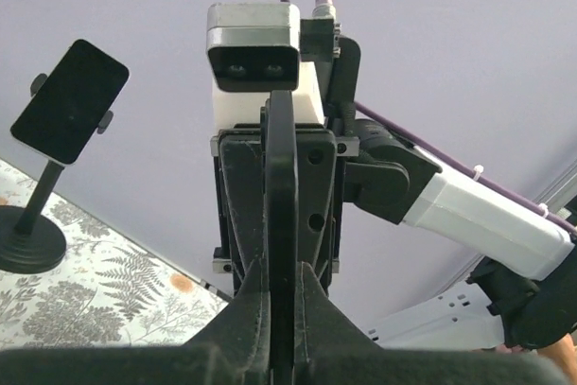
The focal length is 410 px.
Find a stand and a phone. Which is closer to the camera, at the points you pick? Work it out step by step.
Stand: at (13, 237), depth ≈ 49.8 cm
Phone: at (55, 126), depth ≈ 44.8 cm
Depths: 44.8 < 49.8
Answer: phone
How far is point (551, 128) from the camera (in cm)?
66.9
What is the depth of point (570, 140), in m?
0.677
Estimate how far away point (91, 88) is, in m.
0.471
